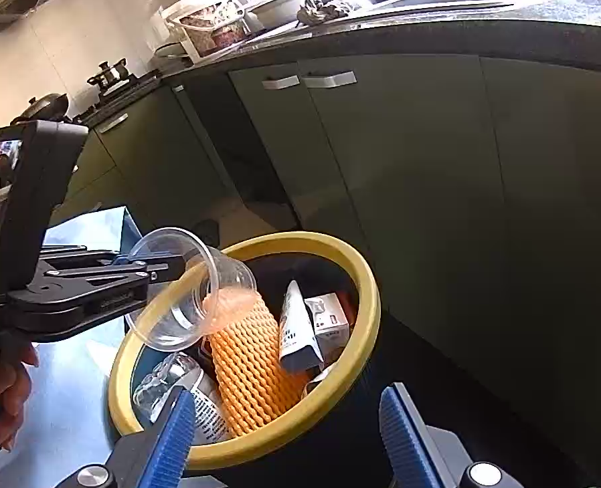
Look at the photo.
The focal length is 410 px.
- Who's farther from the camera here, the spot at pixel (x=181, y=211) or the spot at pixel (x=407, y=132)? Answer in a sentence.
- It would be the spot at pixel (x=181, y=211).
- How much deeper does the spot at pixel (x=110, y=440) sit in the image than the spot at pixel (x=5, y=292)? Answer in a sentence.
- It's 10.2 centimetres farther away.
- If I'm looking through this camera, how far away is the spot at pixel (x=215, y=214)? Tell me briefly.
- 211.4 centimetres or so.
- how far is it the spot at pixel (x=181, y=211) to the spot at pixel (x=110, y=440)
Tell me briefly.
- Somewhere around 184.8 centimetres.
